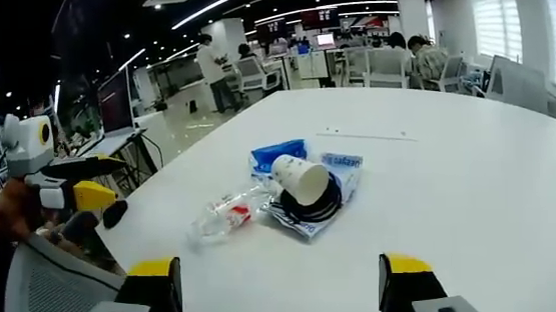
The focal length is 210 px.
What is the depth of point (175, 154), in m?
2.137
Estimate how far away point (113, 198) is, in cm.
16.3
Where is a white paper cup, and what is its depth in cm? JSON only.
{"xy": [305, 178], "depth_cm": 31.8}
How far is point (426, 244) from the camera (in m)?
0.235
